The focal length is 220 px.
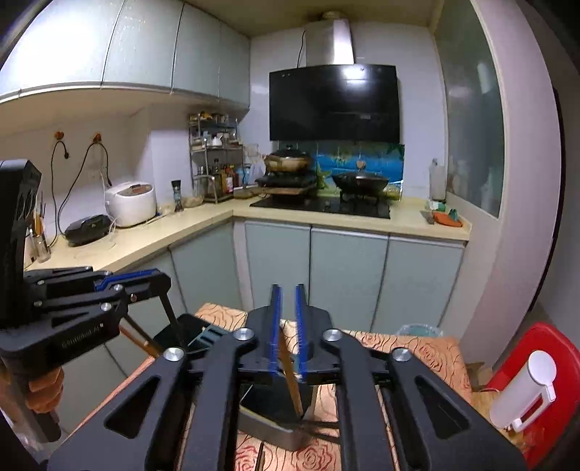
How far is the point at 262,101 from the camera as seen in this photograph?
56.76 inches

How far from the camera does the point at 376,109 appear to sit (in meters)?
1.085

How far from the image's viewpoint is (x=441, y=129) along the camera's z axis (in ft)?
3.447

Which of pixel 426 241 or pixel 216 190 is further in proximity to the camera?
pixel 216 190

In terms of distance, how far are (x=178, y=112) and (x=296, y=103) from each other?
750 mm

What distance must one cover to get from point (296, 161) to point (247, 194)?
420 mm

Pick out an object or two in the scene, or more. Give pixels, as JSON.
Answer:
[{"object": "light wooden chopstick", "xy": [292, 376]}, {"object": "grey tray", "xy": [275, 430]}, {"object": "red stool", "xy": [542, 337]}]

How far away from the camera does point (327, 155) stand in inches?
55.65

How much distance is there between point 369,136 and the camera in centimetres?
116.7

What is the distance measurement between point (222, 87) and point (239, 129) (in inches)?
16.94

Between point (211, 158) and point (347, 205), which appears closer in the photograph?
point (347, 205)

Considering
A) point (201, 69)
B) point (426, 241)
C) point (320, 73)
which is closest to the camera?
point (426, 241)

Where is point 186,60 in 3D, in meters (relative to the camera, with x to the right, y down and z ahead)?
(-0.560, -0.980, 0.846)

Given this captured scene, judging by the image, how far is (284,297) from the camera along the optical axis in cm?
124.0

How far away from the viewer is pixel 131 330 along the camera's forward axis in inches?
24.83

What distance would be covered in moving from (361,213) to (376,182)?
0.596 feet

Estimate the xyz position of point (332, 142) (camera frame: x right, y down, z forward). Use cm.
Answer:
(29.6, -63.2, 137.5)

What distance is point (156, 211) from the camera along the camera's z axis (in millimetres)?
1068
